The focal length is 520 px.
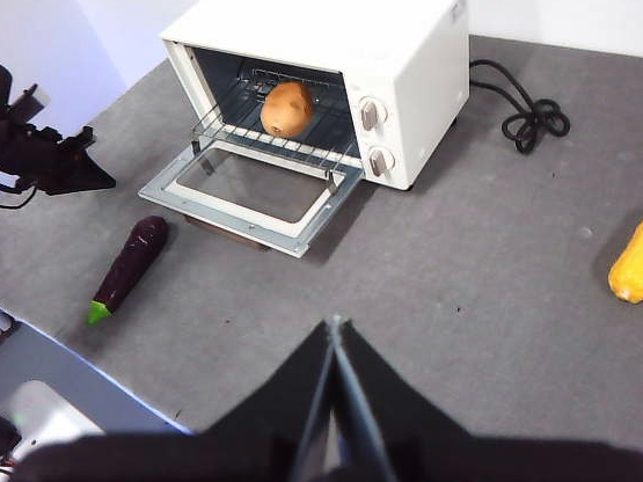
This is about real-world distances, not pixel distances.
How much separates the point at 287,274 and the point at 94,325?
256mm

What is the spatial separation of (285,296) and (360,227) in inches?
5.41

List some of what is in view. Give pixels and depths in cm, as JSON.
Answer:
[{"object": "cream-white oven", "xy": [341, 27], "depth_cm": 62.5}, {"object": "orange-brown potato", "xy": [286, 108], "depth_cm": 66.6}, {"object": "dark purple eggplant", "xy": [129, 267], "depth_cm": 69.8}]

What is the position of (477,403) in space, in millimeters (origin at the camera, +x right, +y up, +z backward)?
(157, -163, -523)

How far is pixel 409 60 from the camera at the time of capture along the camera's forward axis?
0.566m

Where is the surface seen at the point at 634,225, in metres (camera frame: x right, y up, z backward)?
(0.370, 0.019, -0.610)

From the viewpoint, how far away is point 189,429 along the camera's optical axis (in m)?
0.571

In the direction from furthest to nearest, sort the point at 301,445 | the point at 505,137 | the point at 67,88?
1. the point at 67,88
2. the point at 505,137
3. the point at 301,445

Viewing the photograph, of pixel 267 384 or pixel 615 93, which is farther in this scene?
pixel 615 93

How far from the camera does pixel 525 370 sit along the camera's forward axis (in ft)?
1.749

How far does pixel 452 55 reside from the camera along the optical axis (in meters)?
0.663

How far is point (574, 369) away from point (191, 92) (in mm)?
627

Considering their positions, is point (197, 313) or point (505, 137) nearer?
point (197, 313)

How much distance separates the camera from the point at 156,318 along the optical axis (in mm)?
673

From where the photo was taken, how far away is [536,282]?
0.592m

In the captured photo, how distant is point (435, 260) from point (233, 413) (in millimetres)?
575

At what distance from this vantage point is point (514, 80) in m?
0.749

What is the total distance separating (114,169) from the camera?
2.909 ft
